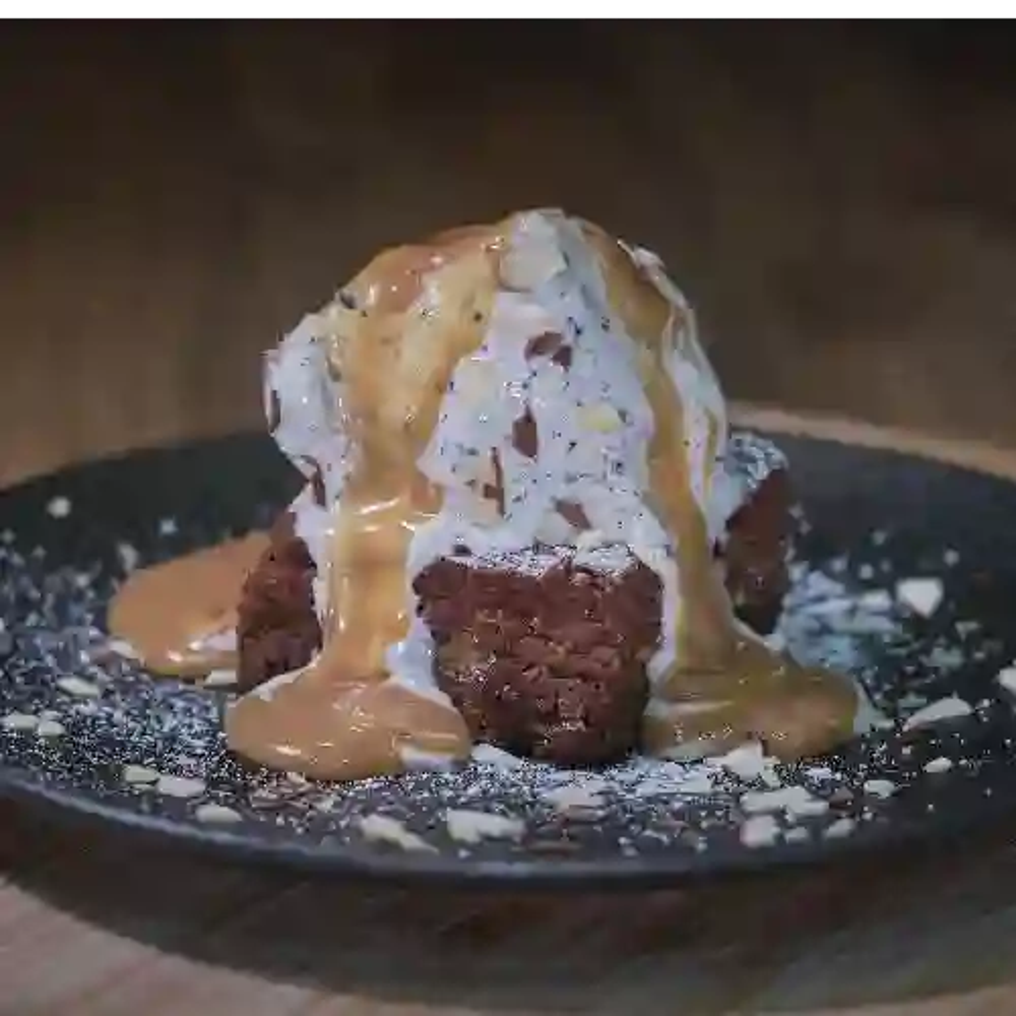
Distance of the white crumb on plate seen at <783, 801> from the lens?
47.7 centimetres.
So how far away from us is the brownie seen at <535, 626> in this picture?
51.3 centimetres.
Is the dessert seen at <515, 521> more distant from the camera than 26 centimetres? Yes or no?
Yes.
Is pixel <25, 565> nearer to the camera than the nut piece seen at <393, 834>, or the other way round?
The nut piece seen at <393, 834>.
How far from the camera would you say pixel <313, 689> is?
51.9 centimetres.
Distance of pixel <921, 872> from the lens?
48.2 centimetres.
